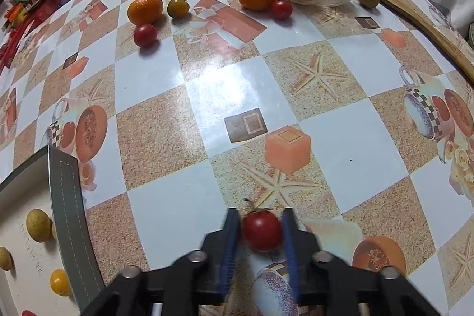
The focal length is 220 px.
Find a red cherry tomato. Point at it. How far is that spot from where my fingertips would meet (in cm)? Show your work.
Where the fingertips would meet: at (260, 214), depth: about 13.1 cm
Red cherry tomato: at (262, 231), depth: about 11.1 cm
Ahead = object depth - fingertip depth = 11.1 - 13.1 = -2.0 cm
Right of the fingertips: about 0.1 cm
Down from the fingertips: about 0.4 cm
Straight-line distance = sqrt(ahead^2 + right^2 + down^2) = sqrt((-2.0)^2 + 0.1^2 + 0.4^2) = 2.0 cm
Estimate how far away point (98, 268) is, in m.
0.116
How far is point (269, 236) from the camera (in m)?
0.111
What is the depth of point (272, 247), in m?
0.113
